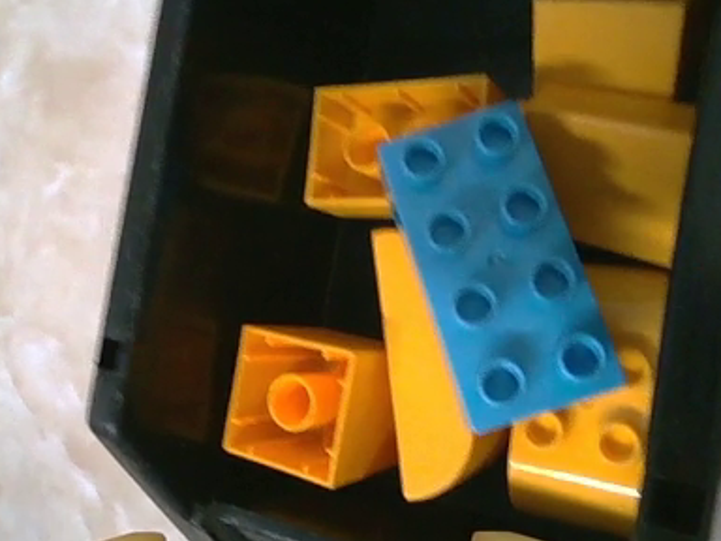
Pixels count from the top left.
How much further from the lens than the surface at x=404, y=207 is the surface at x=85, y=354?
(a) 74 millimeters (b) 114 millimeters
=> (b)
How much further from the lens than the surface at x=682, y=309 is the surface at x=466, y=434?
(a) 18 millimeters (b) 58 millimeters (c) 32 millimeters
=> (b)
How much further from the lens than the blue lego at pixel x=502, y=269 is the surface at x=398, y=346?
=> 24 millimeters.
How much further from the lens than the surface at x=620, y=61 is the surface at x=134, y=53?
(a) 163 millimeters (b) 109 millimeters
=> (b)
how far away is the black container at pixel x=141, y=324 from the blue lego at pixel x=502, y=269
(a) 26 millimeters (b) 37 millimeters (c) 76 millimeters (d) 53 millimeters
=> (c)
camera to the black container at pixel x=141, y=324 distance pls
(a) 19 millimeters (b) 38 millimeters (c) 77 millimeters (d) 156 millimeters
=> (d)
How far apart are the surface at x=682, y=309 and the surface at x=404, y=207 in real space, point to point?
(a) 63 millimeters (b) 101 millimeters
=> (a)
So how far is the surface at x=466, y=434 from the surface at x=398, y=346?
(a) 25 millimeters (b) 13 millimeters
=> (a)
